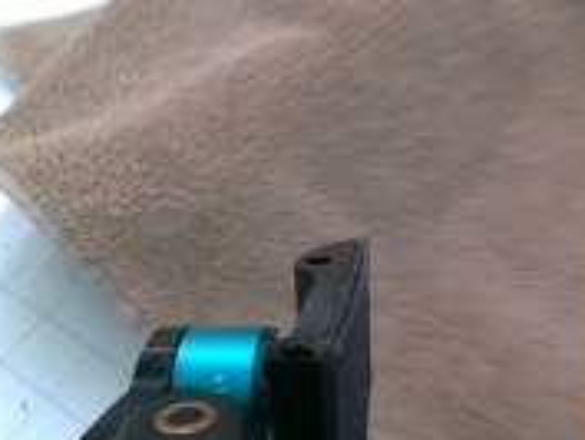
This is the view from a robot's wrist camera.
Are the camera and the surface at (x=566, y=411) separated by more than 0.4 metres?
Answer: no
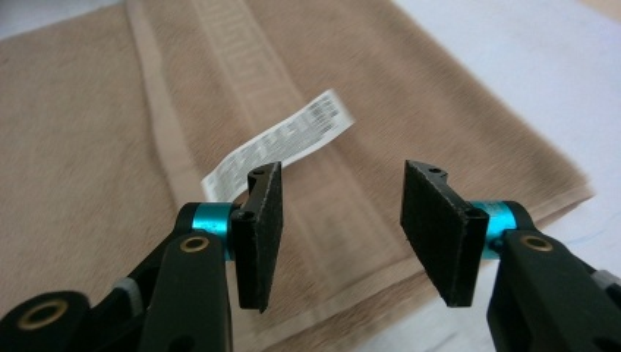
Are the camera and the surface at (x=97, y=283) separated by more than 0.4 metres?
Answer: no
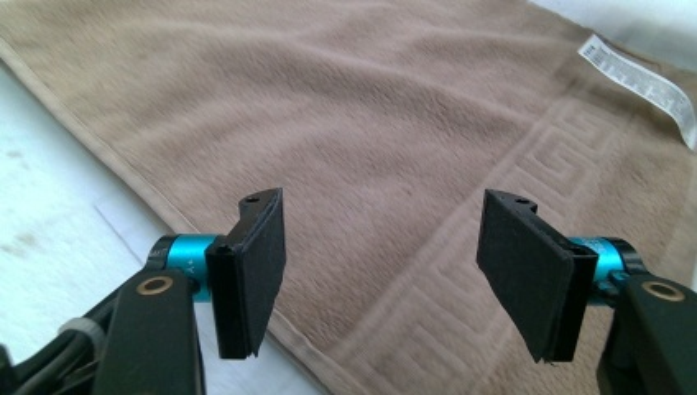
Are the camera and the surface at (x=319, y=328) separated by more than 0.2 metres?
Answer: no
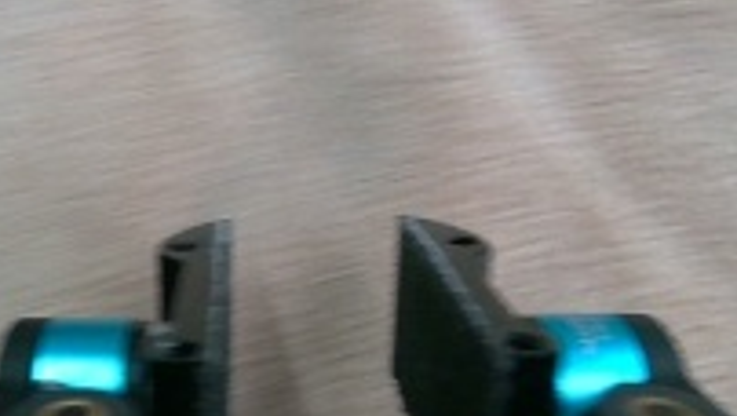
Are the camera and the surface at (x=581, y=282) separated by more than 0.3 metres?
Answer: no
